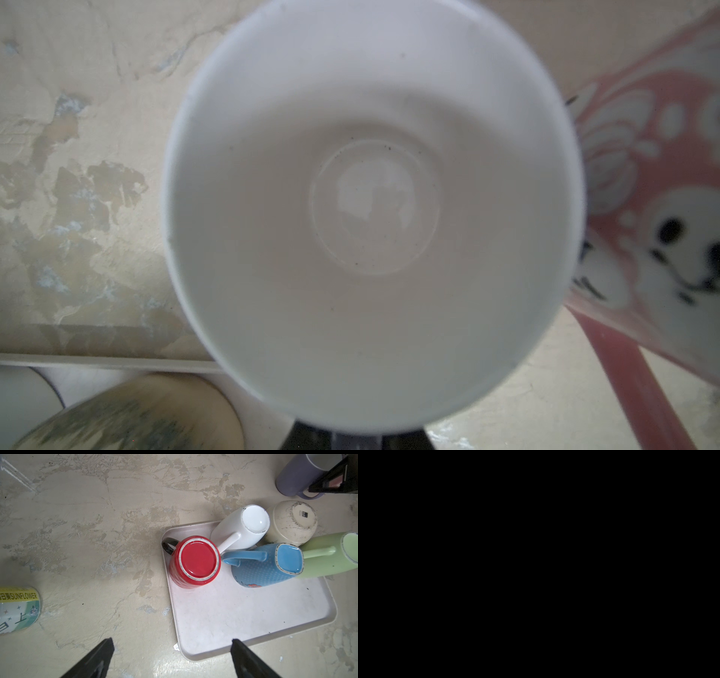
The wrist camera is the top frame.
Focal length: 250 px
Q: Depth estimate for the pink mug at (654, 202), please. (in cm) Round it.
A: about 5 cm
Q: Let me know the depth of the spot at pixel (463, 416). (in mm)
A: about 148 mm
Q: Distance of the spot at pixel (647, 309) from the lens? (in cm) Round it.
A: about 5 cm
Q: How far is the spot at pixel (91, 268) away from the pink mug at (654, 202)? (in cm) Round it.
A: about 25 cm
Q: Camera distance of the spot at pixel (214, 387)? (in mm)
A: about 152 mm
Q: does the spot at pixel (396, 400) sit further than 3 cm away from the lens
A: yep
